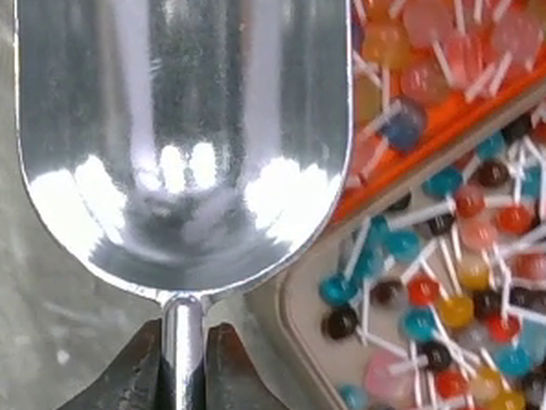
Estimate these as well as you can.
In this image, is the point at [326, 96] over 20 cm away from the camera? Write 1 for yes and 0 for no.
0

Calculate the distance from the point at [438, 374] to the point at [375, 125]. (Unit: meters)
approximately 0.113 m

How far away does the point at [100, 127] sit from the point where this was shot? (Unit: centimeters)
approximately 12.0 cm

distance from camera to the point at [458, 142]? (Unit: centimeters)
approximately 28.0 cm

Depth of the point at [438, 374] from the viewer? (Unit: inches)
approximately 12.7 in

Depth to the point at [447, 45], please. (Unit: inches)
approximately 12.9 in

